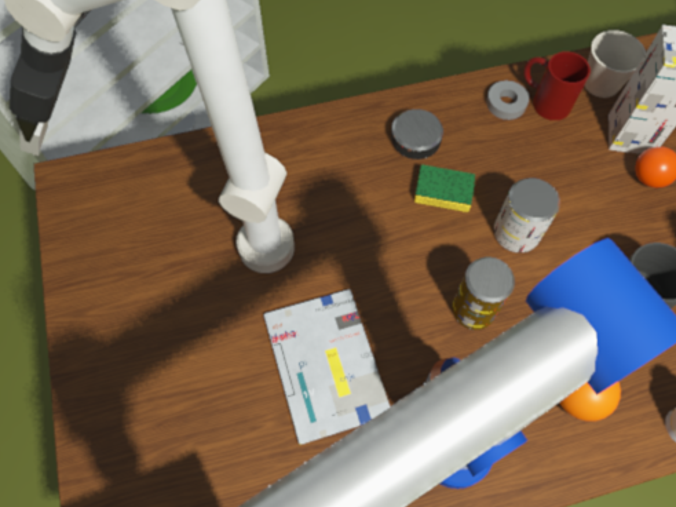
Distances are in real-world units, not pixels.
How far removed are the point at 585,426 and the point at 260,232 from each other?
529mm

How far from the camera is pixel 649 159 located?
1.031 metres

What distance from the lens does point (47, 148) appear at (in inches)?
61.64

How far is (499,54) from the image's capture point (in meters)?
2.072

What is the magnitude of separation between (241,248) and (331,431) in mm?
299

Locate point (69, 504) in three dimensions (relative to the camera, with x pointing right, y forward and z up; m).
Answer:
(-0.351, 0.866, -0.328)

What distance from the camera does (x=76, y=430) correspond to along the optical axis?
0.906 meters

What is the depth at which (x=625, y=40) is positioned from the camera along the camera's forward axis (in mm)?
1118

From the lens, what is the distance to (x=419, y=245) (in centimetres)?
102.8

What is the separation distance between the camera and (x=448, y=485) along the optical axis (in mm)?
856

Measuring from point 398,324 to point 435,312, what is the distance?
0.060 metres

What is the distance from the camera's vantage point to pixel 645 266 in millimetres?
989

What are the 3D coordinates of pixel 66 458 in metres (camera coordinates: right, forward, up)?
(-0.365, 0.891, -0.275)

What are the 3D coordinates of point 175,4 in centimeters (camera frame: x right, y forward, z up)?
(-13.4, 54.1, 20.5)

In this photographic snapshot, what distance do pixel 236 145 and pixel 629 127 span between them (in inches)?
26.39

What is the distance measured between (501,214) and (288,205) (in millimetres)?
337

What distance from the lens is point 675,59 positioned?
91.7 cm
